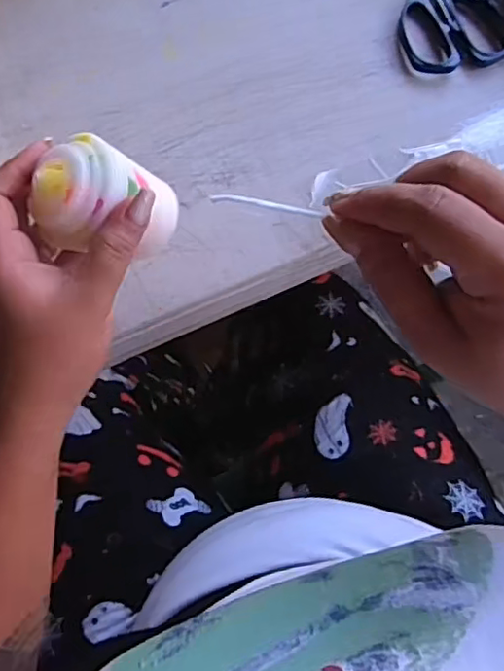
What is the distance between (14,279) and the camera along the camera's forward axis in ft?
0.86

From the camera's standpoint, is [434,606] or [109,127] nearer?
[434,606]

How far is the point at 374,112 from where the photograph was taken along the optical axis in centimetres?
41.5

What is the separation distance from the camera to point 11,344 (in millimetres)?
267

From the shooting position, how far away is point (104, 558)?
45.5cm

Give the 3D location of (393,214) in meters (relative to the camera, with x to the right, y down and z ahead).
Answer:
(0.051, -0.044, 0.210)

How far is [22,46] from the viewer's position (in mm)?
421

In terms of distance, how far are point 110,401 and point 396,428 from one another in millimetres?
269

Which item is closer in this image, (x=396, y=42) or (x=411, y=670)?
(x=411, y=670)

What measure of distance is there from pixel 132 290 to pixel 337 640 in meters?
0.22

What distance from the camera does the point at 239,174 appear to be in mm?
397

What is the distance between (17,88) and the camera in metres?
0.41

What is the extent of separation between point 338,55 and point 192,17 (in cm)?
11.8

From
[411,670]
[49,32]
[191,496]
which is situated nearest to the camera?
[411,670]

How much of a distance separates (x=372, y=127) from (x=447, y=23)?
0.362 feet

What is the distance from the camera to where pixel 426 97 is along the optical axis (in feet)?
1.39

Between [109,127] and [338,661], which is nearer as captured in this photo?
[338,661]

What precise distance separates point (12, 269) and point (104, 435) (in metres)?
0.29

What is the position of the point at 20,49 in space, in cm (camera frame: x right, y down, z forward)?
(-17.5, -21.7, 42.0)

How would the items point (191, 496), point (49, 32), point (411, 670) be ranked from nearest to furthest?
point (411, 670)
point (49, 32)
point (191, 496)

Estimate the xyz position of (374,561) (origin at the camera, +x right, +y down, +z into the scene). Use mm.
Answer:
(52, 95, 269)

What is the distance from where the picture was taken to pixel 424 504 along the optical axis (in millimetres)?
446

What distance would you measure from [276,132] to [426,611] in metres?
0.30
